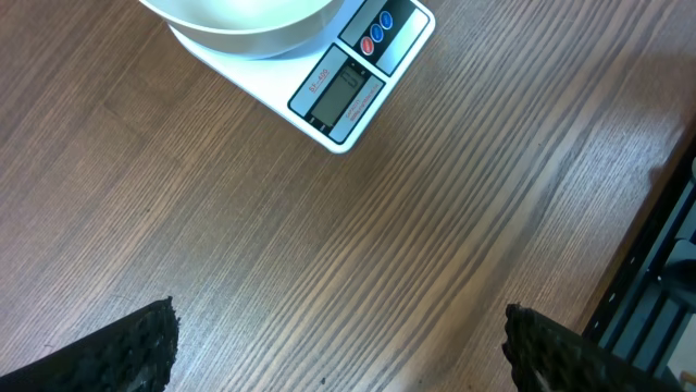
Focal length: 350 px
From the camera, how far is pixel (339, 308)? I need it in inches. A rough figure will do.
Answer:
about 12 in
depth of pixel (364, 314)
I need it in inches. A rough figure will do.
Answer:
about 12 in
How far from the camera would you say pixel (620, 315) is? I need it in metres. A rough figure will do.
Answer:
about 0.29 m
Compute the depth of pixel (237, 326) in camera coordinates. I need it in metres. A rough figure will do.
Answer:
about 0.29 m
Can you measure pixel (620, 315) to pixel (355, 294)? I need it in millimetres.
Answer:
about 225 mm
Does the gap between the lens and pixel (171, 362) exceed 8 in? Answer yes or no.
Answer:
no
